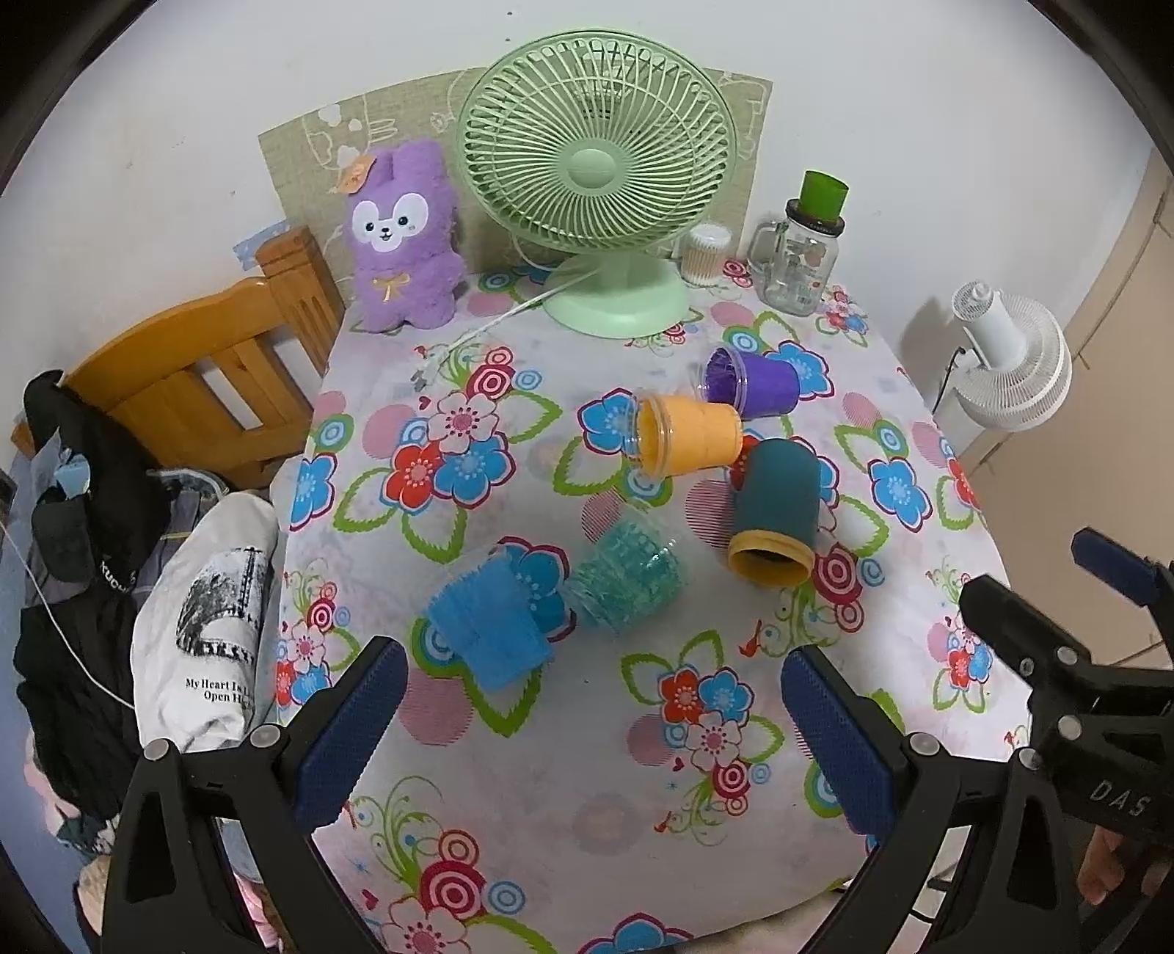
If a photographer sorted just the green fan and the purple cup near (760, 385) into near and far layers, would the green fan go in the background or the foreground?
The foreground.
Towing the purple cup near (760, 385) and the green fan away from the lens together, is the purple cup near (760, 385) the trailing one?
No.
